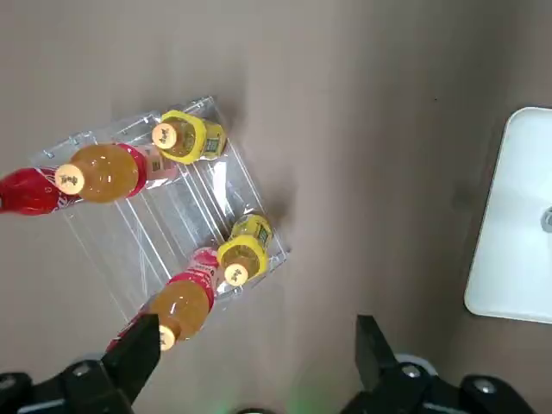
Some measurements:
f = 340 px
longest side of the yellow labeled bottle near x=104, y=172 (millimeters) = 86
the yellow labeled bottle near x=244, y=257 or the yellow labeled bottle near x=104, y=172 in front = yellow labeled bottle near x=104, y=172
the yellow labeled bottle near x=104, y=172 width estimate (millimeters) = 61
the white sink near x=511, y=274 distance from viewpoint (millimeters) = 615
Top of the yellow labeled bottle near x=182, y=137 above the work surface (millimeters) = 220
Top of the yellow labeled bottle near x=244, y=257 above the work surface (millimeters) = 220
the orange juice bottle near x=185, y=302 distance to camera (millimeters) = 385
